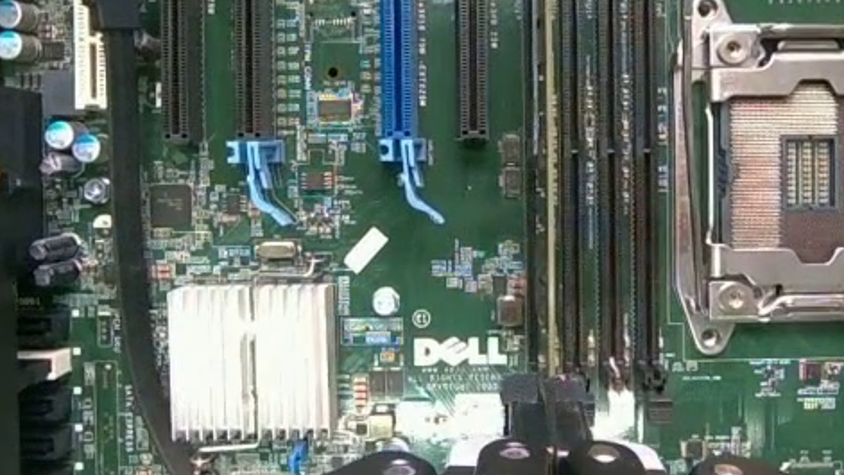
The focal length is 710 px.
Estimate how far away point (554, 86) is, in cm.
20.2
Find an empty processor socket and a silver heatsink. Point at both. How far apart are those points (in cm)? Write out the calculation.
Empty processor socket: pixel (809, 167), depth ≈ 20.1 cm
Silver heatsink: pixel (255, 359), depth ≈ 19.3 cm
Difference in the image plane ≈ 16.4 cm
Depth difference = 20.1 - 19.3 = 0.8 cm
Straight-line distance = √(difference in the image plane² + depth difference²) = √(16.4² + 0.8²) = 16.4 cm
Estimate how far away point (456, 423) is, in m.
0.204
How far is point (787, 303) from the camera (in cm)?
19.9
